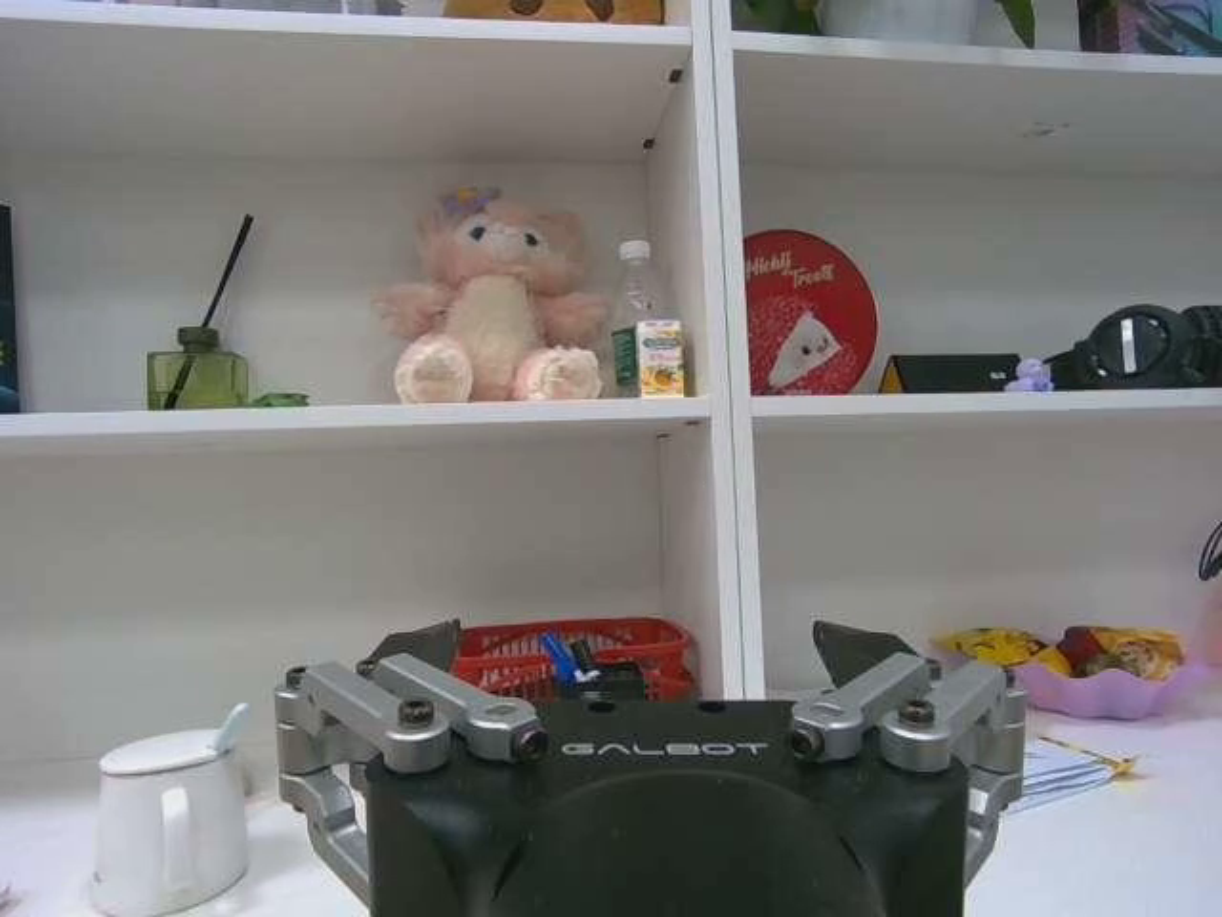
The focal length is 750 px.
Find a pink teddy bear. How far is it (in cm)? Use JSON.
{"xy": [503, 329], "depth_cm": 74.1}
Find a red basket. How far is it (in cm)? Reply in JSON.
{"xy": [503, 660], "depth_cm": 67.2}
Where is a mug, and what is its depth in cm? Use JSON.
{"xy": [172, 820], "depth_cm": 45.2}
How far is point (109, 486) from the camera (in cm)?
79.9
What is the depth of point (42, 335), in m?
0.793
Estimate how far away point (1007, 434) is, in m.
0.945
